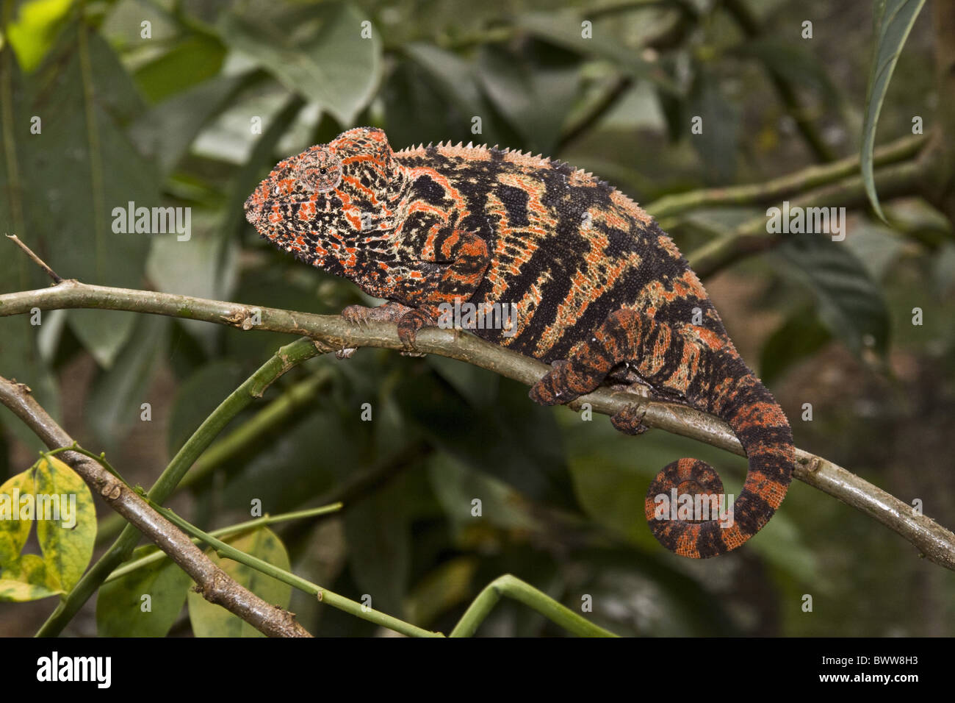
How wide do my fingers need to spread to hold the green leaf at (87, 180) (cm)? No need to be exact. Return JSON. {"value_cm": 6}
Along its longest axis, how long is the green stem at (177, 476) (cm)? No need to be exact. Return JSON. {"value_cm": 13}
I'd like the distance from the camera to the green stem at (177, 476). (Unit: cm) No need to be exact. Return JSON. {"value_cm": 43}
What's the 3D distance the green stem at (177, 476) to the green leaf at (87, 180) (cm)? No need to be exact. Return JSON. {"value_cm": 24}
